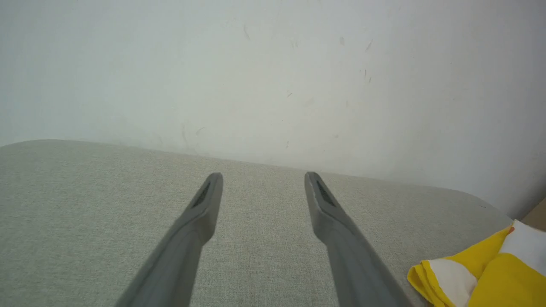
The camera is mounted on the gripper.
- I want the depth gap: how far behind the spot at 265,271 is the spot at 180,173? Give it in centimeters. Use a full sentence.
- Relative to the camera, the spot at 180,173 is deeper than the spot at 265,271 by 13 centimeters.
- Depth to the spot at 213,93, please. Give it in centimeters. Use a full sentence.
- The estimated depth of the spot at 213,93 from the camera is 48 centimeters.
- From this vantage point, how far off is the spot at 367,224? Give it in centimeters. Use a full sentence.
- Looking through the camera, the spot at 367,224 is about 31 centimeters away.
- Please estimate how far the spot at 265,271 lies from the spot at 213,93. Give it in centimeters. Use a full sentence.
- Going straight from the spot at 265,271 to the spot at 213,93 covers 39 centimeters.
